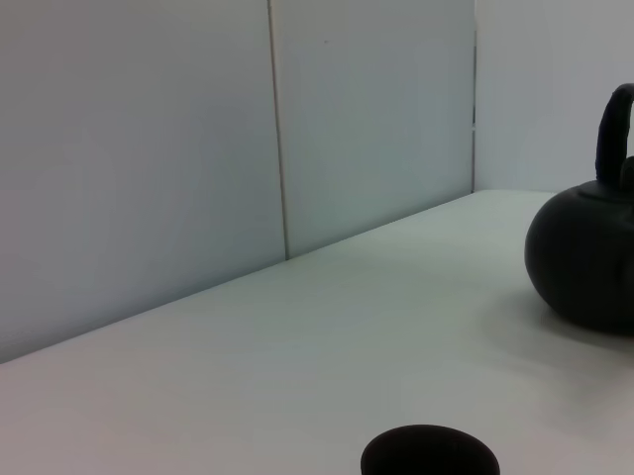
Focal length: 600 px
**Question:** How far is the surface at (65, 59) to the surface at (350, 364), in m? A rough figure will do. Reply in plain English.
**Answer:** I'd say 0.28 meters.

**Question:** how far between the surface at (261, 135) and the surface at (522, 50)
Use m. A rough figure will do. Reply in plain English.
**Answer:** 0.43 meters or so.

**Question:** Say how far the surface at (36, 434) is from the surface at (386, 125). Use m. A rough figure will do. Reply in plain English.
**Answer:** 0.51 meters

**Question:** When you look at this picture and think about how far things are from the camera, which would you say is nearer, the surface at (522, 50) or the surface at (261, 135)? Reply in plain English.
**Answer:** I'd say the surface at (261, 135).

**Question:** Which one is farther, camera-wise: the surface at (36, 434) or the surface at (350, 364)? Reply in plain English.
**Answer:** That's the surface at (350, 364).

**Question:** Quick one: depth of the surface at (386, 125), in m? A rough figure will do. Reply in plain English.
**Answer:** 0.71 meters or so.

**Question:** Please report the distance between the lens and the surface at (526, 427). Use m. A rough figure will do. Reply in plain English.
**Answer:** Estimated at 0.30 meters.

